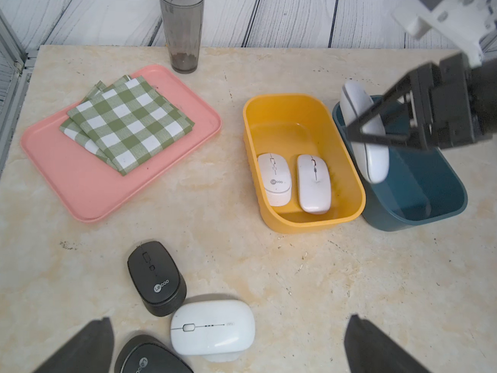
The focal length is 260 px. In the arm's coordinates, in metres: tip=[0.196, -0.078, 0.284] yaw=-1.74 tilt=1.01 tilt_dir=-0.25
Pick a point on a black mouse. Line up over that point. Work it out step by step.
Black mouse: pixel (151, 372)
Going straight down, the gripper lands at: (195, 337)
Error right in the image ~ -0.049 m
Error up in the image ~ -0.033 m
Image right, in the arm's axes = (cos(yaw), sin(yaw)) = (cos(-1.74), sin(-1.74)) = (-0.168, -0.986)
Image up, in the arm's axes = (-sin(yaw), cos(yaw)) = (0.986, -0.168)
Move = error right * image right + error up * image up = -0.049 * (-0.168, -0.986) + (-0.033) * (0.986, -0.168) = (-0.024, 0.054) m
Goal = tip + move = (0.196, -0.078) + (-0.024, 0.054) = (0.172, -0.024) m
Length of the move = sqrt((-0.024)**2 + 0.054**2) = 0.059 m
Lined up before the move (within 0.02 m)? 0.059 >= 0.02, so no
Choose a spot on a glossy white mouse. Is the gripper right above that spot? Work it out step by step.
Glossy white mouse: pixel (313, 175)
Going straight down, the gripper lands at: (195, 337)
Error right in the image ~ 0.186 m
Error up in the image ~ 0.218 m
Image right, in the arm's axes = (cos(yaw), sin(yaw)) = (cos(-1.74), sin(-1.74)) = (-0.168, -0.986)
Image up, in the arm's axes = (-sin(yaw), cos(yaw)) = (0.986, -0.168)
Move = error right * image right + error up * image up = 0.186 * (-0.168, -0.986) + 0.218 * (0.986, -0.168) = (0.184, -0.220) m
Goal = tip + move = (0.196, -0.078) + (0.184, -0.220) = (0.380, -0.298) m
Length of the move = sqrt(0.184**2 + (-0.220)**2) = 0.287 m
Lined up (within 0.02 m)? 0.287 >= 0.02, so no
